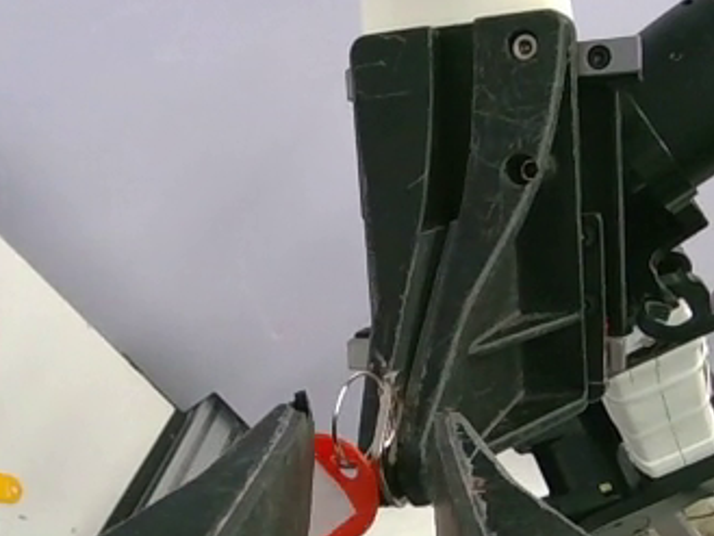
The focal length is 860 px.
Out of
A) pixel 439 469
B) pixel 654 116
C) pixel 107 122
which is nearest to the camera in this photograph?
pixel 439 469

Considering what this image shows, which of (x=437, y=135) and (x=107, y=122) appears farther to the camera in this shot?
(x=107, y=122)

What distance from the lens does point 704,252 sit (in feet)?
2.397

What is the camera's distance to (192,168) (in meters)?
0.780

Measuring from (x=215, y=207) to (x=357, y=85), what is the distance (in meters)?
0.583

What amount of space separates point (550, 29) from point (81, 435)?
0.601 metres

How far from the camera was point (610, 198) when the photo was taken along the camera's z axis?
0.229 meters

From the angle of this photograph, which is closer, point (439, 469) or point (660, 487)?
point (439, 469)

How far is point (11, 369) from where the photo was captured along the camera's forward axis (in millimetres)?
688

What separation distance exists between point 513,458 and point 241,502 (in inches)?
19.38

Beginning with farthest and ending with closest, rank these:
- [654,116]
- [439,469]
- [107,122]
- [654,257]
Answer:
[107,122] → [654,257] → [654,116] → [439,469]

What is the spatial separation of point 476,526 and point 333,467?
7.2cm

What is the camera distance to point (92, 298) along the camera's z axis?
0.836 m

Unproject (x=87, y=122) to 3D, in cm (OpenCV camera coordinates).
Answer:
(-23.7, -12.8, 77.6)

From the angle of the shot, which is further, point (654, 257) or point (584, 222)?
point (654, 257)

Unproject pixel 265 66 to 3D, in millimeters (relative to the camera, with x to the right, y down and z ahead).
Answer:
(-76, -169, 736)

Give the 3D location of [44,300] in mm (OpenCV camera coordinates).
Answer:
(-276, 29, 767)

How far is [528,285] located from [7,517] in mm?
509

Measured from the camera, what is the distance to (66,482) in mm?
662

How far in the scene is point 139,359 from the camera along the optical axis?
2.787 feet

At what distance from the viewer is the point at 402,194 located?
208mm

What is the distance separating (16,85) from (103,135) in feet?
0.278

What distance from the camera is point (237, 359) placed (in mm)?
848
